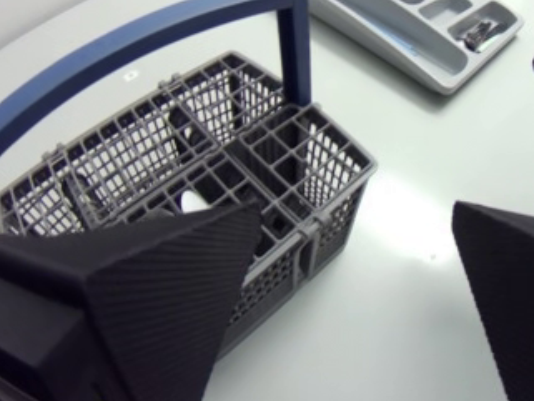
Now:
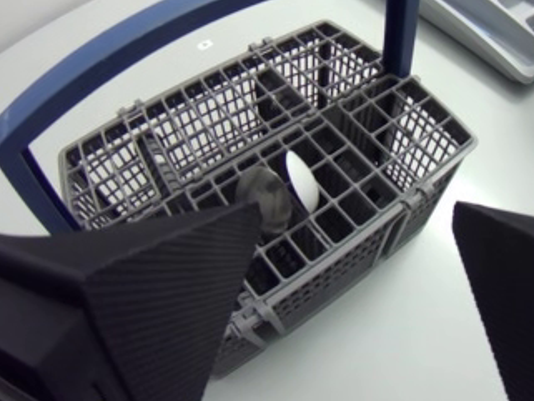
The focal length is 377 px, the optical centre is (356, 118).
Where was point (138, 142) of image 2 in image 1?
[62, 184]
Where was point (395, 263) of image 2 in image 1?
[318, 283]
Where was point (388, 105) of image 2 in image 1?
[294, 133]
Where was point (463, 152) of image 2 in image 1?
[364, 176]
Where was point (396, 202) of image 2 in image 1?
[294, 231]
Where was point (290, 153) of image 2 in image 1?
[188, 192]
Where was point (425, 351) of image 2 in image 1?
[356, 365]
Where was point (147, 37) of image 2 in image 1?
[42, 103]
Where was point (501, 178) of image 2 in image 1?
[423, 191]
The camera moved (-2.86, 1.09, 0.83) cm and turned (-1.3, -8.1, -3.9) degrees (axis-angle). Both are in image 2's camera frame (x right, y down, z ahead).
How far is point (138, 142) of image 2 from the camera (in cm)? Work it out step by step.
Match in image 1: (62, 184)
Lens distortion: too large to triangulate
Depth by eye ≈ 19.5 cm
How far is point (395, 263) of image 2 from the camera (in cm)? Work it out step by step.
Match in image 1: (318, 283)
Lens distortion: too large to triangulate
Depth by eye ≈ 28.1 cm
